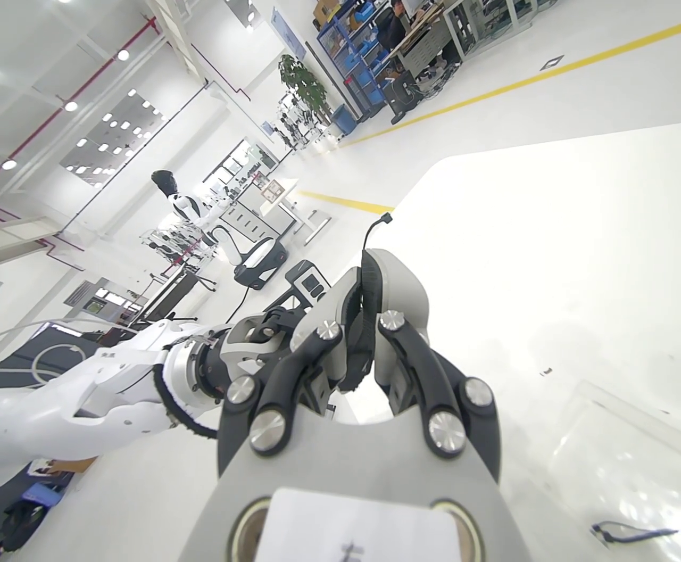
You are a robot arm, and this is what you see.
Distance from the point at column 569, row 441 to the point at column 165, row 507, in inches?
97.1
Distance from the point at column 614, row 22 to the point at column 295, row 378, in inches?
116.6
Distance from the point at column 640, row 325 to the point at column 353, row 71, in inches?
192.9
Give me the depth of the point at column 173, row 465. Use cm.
179.3
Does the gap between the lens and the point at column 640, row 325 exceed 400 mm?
Nope.
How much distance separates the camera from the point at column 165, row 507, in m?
1.552
